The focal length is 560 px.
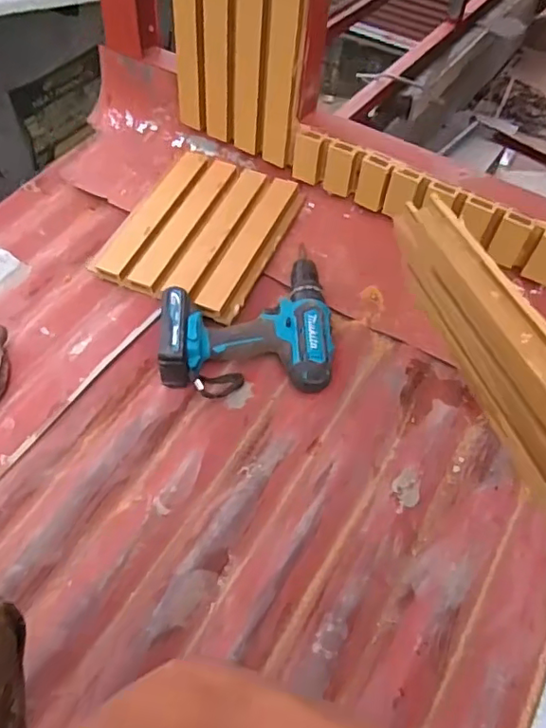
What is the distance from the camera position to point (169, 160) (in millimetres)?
871

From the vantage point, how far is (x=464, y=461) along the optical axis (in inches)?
26.10

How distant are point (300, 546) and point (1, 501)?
33.2cm

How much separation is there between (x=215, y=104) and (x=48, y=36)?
1675 millimetres

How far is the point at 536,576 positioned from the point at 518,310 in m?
0.36

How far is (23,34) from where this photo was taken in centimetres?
197.7

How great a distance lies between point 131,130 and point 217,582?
69.6cm

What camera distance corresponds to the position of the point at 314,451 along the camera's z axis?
670mm

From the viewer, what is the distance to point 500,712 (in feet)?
1.72

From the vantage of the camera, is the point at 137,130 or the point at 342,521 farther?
the point at 137,130

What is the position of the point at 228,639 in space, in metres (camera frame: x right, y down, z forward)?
(-0.043, 0.271, 0.555)

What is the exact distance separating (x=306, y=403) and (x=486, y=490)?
0.23 m

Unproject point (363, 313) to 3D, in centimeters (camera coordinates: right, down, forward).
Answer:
(12.1, -6.8, 75.7)

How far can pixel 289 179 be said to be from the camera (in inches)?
32.57

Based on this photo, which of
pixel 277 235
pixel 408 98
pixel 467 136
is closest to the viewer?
pixel 277 235

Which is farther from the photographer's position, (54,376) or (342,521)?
(54,376)

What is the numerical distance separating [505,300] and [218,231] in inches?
18.87

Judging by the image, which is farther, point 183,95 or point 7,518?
point 183,95

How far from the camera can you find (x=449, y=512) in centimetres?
63.1

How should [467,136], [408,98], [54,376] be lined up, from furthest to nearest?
[467,136], [408,98], [54,376]

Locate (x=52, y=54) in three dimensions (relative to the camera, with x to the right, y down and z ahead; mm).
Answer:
(-824, -1156, 2106)

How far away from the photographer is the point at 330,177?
2.589 feet

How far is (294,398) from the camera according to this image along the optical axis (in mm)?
696
